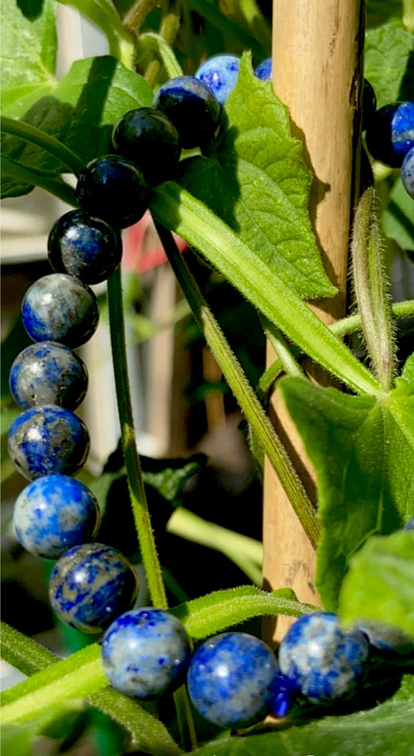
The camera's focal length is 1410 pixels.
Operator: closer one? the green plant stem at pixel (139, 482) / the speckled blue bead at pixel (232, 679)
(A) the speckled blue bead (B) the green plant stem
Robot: (A) the speckled blue bead
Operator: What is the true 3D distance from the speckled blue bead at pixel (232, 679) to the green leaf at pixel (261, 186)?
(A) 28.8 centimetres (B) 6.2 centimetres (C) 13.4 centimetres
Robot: (B) 6.2 centimetres
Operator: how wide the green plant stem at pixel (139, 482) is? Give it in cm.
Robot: 0.2 centimetres
